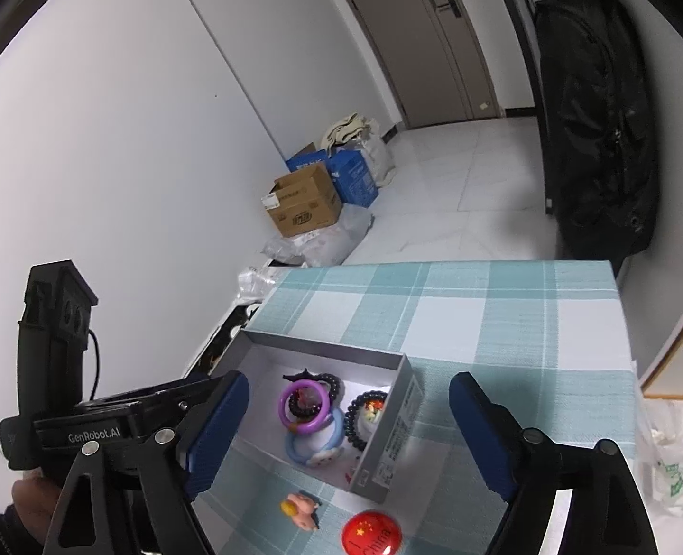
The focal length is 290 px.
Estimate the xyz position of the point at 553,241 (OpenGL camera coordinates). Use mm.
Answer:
(704, 133, -784)

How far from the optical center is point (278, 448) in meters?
0.229

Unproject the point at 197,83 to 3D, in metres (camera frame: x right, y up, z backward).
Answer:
(-0.598, 0.813, -0.905)

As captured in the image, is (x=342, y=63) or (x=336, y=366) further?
(x=342, y=63)

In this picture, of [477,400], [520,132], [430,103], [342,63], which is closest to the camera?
[477,400]

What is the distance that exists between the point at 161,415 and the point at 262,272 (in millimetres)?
1062

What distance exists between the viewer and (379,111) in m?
2.102

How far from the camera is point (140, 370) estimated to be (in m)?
0.825

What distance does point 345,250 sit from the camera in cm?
116.9

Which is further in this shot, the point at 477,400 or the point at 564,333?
the point at 564,333

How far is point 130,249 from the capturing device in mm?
806

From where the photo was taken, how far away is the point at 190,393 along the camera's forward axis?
0.131 meters

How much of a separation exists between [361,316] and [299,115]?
56.69 inches

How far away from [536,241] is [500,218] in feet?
0.651

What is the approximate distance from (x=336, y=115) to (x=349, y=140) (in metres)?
0.468

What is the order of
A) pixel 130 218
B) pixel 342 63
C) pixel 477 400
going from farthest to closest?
pixel 342 63 → pixel 130 218 → pixel 477 400

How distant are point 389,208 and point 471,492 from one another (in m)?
1.312

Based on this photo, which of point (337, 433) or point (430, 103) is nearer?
point (337, 433)

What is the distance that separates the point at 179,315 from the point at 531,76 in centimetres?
141.6

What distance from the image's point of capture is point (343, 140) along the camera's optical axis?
4.402ft

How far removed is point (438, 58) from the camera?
1.700 meters

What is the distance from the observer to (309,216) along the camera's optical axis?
1170 mm

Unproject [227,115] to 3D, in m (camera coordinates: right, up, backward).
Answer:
(-0.491, 0.707, -1.056)
